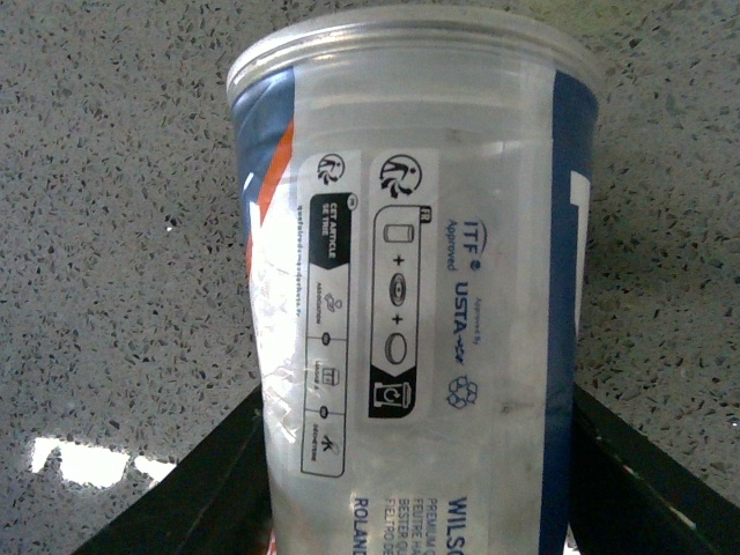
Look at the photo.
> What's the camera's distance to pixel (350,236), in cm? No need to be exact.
About 7 cm.
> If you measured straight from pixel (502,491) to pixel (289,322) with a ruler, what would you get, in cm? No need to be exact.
About 4 cm.
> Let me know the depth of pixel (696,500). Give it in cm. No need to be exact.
About 6 cm.
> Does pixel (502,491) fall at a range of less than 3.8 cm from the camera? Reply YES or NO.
NO.
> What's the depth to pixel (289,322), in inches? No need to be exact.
About 3 in.
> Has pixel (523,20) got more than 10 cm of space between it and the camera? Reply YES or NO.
NO.
